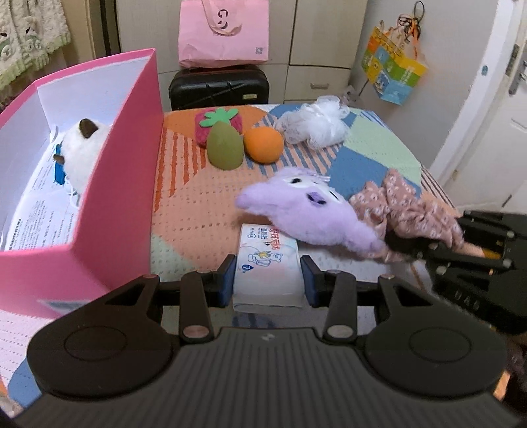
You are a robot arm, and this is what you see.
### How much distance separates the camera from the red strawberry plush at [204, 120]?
~0.263 metres.

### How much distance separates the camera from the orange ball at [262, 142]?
~0.260 metres.

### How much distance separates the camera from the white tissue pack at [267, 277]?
~0.139 metres.

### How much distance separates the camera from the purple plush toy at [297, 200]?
~0.166 metres.

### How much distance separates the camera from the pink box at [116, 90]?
~0.264 metres.

